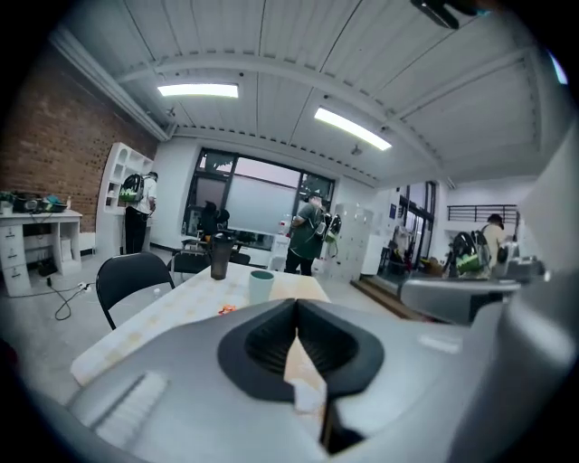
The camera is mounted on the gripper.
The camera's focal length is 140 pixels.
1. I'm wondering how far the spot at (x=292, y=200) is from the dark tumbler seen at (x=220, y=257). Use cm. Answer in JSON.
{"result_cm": 298}
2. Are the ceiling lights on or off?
The ceiling lights are on.
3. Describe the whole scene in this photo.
A gripper is in the foreground, in front of a table in a bright room with a brick wall on the left and large windows at the back. Several people are standing around the room, some wearing backpack-like gear, and there are chairs, a desk and shelves.
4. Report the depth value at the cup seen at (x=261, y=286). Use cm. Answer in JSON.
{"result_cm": 38}
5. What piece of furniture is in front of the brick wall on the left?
A white desk with drawers
